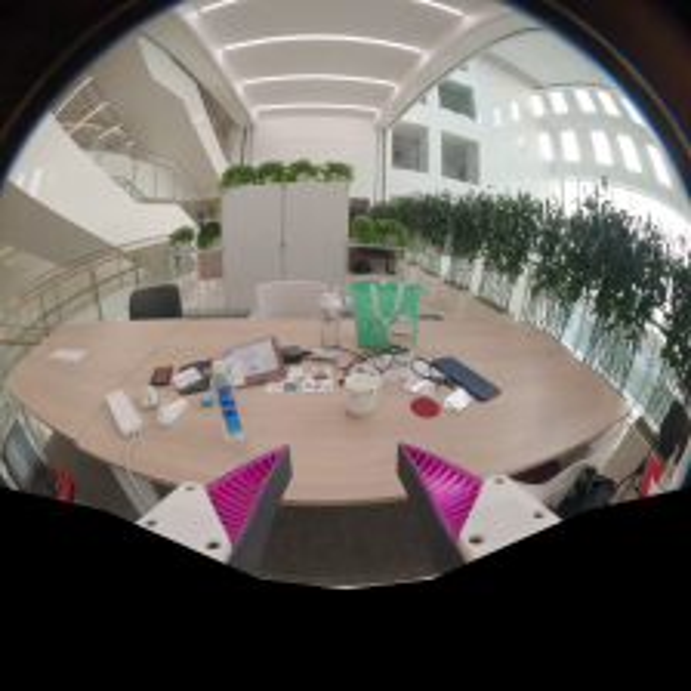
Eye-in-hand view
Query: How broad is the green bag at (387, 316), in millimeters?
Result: 244 millimeters
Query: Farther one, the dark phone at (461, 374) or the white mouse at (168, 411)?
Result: the dark phone
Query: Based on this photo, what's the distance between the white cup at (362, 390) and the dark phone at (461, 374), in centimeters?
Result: 44.3 centimeters
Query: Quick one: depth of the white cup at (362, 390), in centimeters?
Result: 67.4 centimeters
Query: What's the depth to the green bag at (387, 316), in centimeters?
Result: 104.8 centimeters
